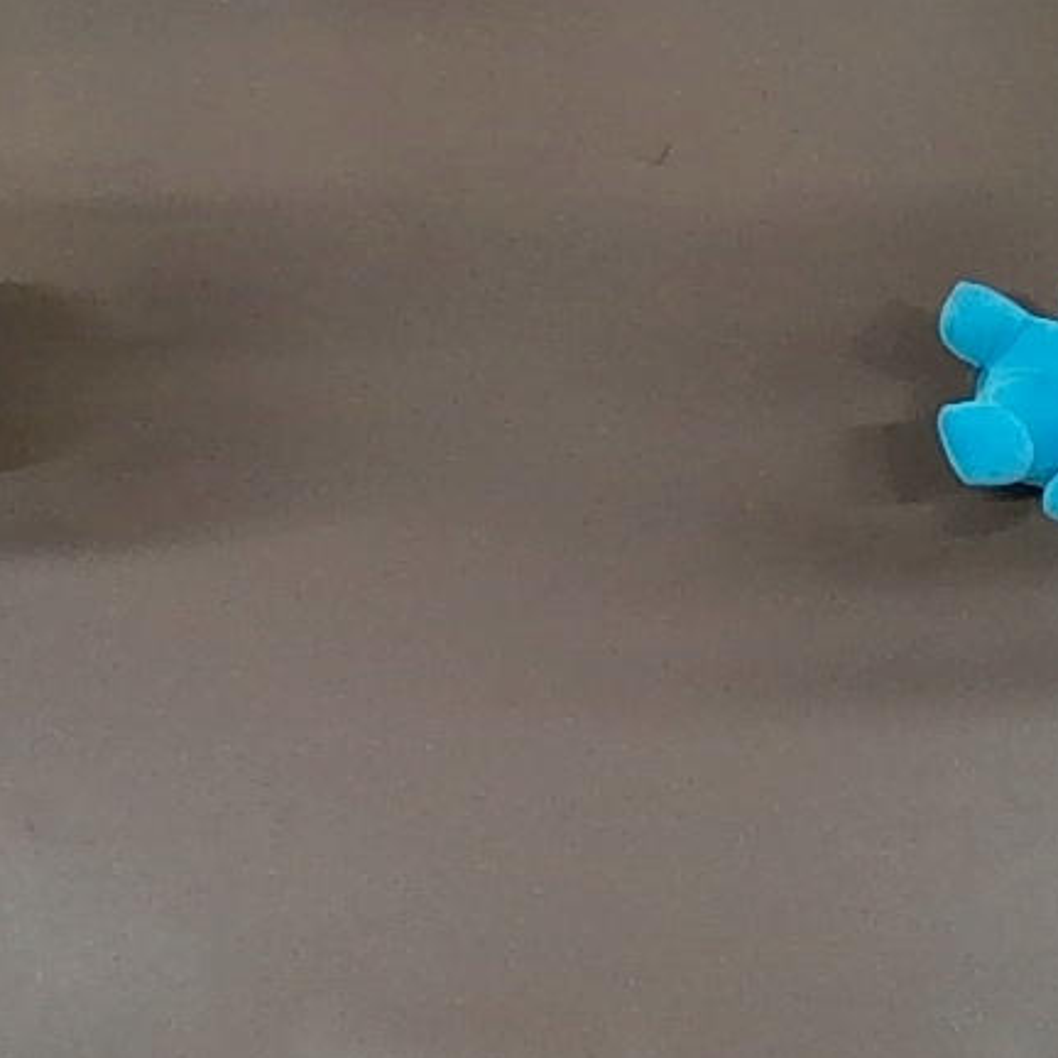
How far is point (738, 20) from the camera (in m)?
1.232
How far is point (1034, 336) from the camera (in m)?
1.047
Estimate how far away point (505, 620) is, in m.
1.076
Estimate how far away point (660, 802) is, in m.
1.031
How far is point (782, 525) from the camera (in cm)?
109.1
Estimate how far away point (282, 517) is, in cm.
110.1
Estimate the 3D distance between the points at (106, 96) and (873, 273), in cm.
58.4
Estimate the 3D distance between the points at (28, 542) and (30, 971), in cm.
27.5
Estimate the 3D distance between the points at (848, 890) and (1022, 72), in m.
0.611
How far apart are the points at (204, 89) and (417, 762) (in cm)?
52.8
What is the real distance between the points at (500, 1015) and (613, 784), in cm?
15.6
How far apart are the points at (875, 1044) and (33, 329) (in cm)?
73.3
